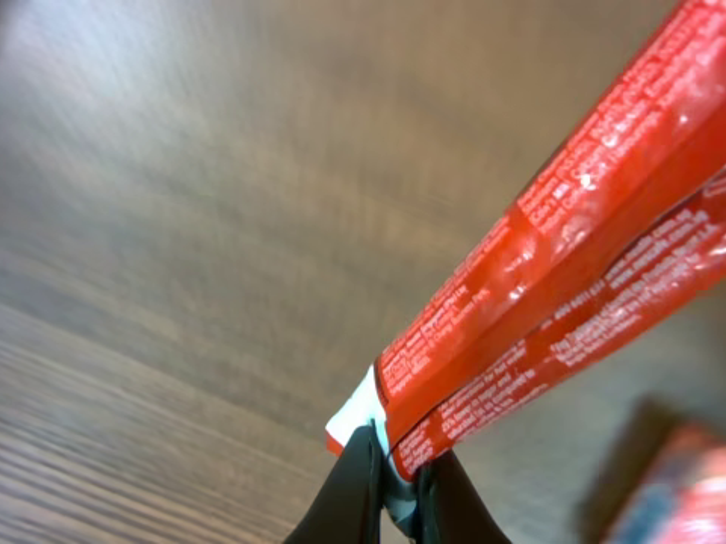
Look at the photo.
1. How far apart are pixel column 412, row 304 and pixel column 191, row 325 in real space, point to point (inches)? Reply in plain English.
About 3.3 inches.
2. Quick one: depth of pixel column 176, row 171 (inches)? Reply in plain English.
It's roughly 7.4 inches from the lens.
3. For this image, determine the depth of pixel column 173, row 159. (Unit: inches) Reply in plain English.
Estimated at 7.3 inches.
